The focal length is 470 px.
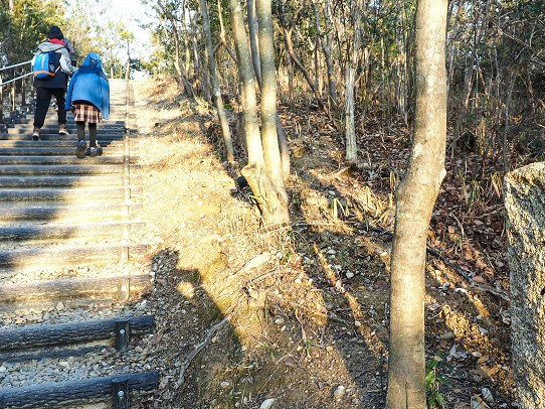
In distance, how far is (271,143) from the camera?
5.16 metres

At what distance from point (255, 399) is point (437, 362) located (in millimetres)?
1268

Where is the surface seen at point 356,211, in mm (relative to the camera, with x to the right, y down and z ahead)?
(1004, 76, 5575)

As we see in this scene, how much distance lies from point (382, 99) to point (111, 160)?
5.45 metres

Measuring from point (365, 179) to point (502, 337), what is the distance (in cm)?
365

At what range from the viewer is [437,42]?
215 centimetres

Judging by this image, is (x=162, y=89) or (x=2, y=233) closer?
(x=2, y=233)

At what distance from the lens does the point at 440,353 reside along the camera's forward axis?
3176 mm

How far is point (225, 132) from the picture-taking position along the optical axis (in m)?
7.61

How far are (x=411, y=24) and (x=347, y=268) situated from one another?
671cm

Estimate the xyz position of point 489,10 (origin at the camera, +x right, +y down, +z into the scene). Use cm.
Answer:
(277, -248, 580)

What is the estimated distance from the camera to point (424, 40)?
2162 mm

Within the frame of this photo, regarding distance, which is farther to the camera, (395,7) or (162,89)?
(162,89)

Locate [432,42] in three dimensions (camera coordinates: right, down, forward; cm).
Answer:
(75, -76, 215)

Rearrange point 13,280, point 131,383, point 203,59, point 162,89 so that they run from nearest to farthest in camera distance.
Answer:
point 131,383 < point 13,280 < point 203,59 < point 162,89

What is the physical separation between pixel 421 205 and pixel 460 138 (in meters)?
5.44

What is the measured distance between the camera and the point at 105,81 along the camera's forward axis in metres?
7.78

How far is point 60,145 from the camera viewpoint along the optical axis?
842 cm

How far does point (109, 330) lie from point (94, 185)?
10.7 ft

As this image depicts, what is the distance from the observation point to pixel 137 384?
3930mm

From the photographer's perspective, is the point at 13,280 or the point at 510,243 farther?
the point at 13,280

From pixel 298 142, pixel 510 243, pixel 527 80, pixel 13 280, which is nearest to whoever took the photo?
pixel 510 243

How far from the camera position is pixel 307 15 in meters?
9.68
